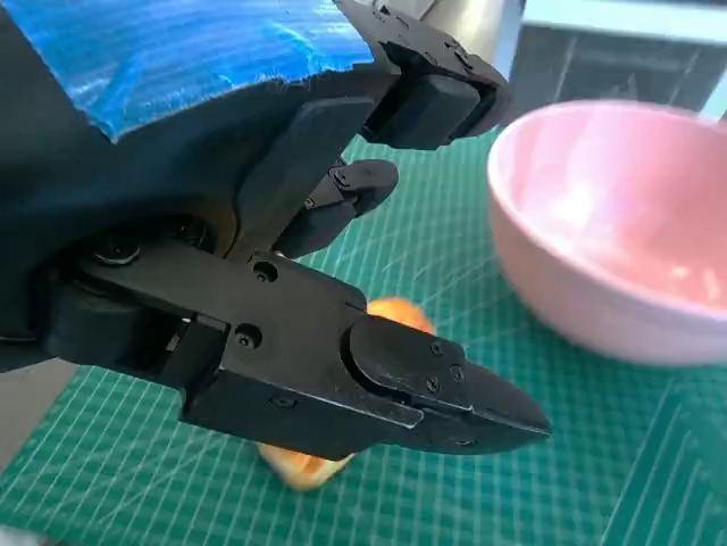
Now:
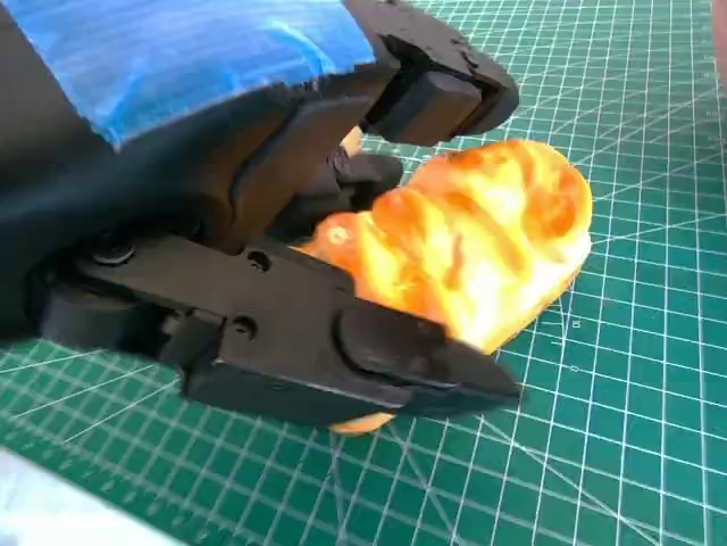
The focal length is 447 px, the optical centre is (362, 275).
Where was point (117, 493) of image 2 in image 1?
out of view
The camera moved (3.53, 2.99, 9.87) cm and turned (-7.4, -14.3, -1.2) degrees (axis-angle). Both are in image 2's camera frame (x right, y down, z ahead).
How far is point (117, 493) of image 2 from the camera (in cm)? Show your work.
Same point in image 1: out of view, so can't triangulate
Depth ≈ 14.5 cm
